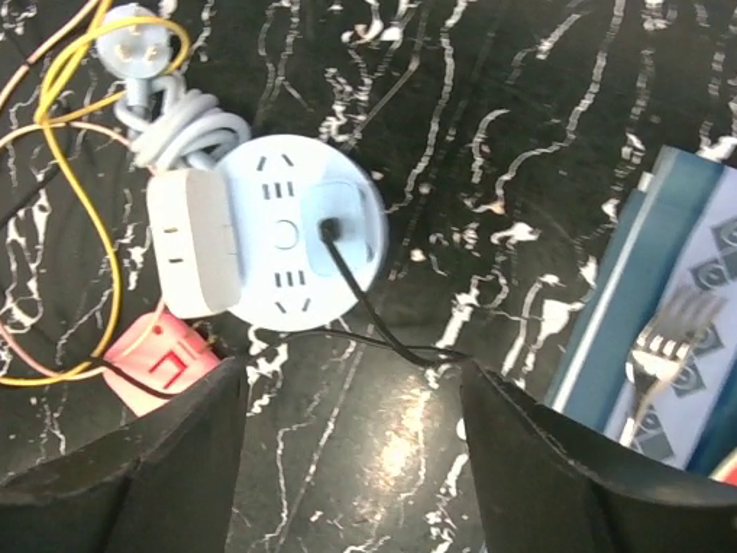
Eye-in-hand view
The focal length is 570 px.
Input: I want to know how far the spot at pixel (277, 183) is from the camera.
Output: 287 millimeters
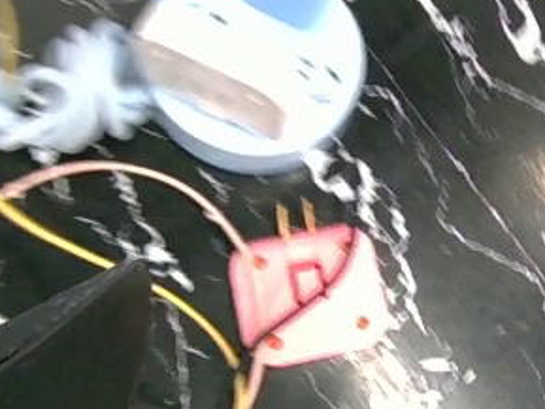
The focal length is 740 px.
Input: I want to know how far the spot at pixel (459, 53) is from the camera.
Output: 376 millimeters
